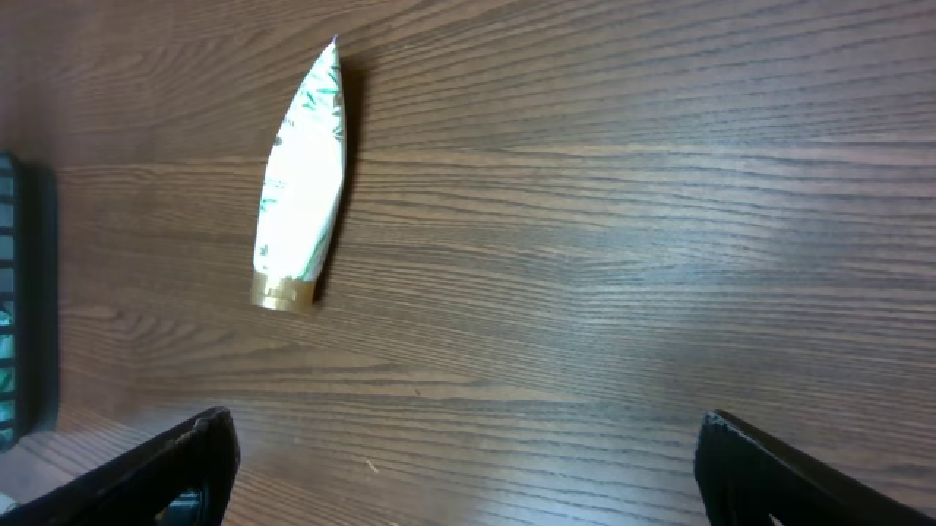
[request] Camera view: the tube at pixel (303, 180) left or right of the gripper? Answer in JSON.
[reply] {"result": "left"}
[request] Project the fingertip-to-tube at pixel (303, 180) vector onto the approach axis: how long is it? Give it in inches. Answer in JSON.
[reply] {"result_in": 11.1}
